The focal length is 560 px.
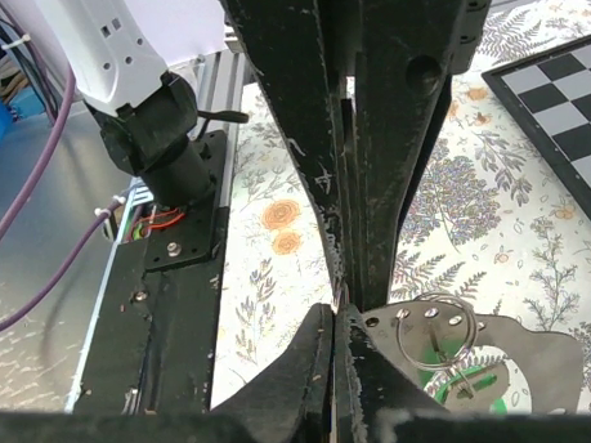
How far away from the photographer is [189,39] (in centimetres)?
82.1

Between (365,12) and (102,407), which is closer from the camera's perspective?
(365,12)

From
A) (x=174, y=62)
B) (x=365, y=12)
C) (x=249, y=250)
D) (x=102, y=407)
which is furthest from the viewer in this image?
(x=174, y=62)

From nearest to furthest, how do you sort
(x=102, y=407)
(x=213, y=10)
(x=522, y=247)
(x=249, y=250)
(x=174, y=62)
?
(x=522, y=247), (x=102, y=407), (x=249, y=250), (x=213, y=10), (x=174, y=62)

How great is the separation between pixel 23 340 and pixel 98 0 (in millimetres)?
319

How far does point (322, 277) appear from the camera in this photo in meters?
0.48

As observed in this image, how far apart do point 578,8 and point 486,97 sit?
0.18 meters

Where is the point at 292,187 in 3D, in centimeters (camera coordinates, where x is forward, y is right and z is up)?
(56.9, -0.1, 3.4)

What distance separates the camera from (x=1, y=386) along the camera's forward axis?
51.2 cm

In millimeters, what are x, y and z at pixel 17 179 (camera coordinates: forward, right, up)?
(764, -364, 54)

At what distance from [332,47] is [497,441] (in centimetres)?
10.0

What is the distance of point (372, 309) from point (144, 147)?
0.39 meters

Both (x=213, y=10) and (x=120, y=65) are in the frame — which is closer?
(x=120, y=65)

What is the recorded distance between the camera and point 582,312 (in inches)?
14.71

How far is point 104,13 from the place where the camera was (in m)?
0.44

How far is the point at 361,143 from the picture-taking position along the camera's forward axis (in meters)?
0.13

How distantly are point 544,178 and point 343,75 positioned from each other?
0.40m

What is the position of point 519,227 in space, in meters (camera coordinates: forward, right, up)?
(0.441, 0.183, -0.005)

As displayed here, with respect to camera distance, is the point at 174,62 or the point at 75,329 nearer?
the point at 75,329

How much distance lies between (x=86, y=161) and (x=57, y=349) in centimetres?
29.4

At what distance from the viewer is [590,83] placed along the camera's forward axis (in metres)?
0.50

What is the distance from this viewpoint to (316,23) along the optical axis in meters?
0.11

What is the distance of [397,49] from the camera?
0.373 feet
